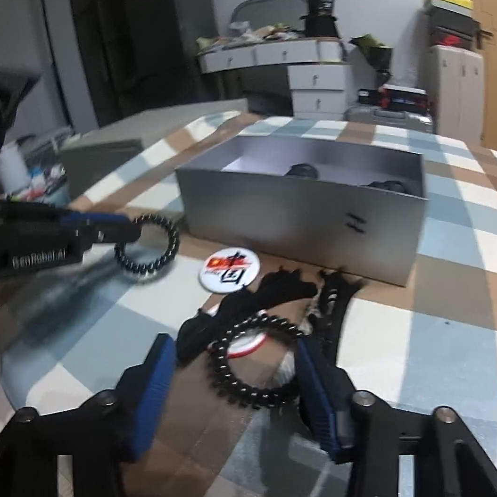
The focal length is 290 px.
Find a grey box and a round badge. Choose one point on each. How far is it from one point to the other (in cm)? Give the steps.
Grey box: at (241, 198), depth ≈ 19.9 cm
Round badge: at (233, 269), depth ≈ 20.1 cm
Gap in the image plane ≈ 4.9 cm
Depth gap = 20.1 - 19.9 = 0.2 cm
Total distance = sqrt(gap in the image plane^2 + depth gap^2) = sqrt(4.9^2 + 0.2^2) = 4.9 cm
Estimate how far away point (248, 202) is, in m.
0.199
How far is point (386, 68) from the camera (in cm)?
135.9
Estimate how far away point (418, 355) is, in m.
0.130
